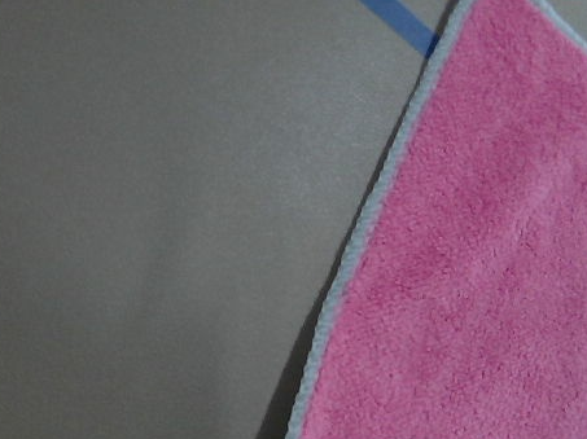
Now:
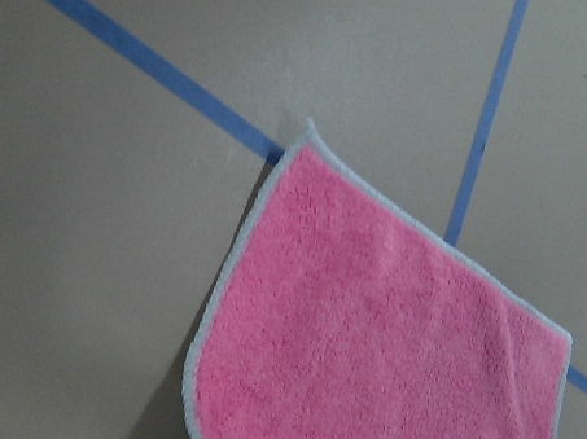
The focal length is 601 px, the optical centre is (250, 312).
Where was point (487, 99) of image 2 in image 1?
out of view
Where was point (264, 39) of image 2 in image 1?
out of view
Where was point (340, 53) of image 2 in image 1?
out of view
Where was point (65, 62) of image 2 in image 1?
out of view
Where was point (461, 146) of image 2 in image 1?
out of view
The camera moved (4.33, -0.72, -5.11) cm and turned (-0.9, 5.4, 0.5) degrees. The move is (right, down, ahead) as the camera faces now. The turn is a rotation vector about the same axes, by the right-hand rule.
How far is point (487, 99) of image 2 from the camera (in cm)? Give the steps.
Match in image 1: out of view, so can't triangulate
Estimated depth ≈ 34.2 cm
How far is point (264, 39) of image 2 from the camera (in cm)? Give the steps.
Match in image 1: out of view, so can't triangulate
Estimated depth ≈ 26.7 cm
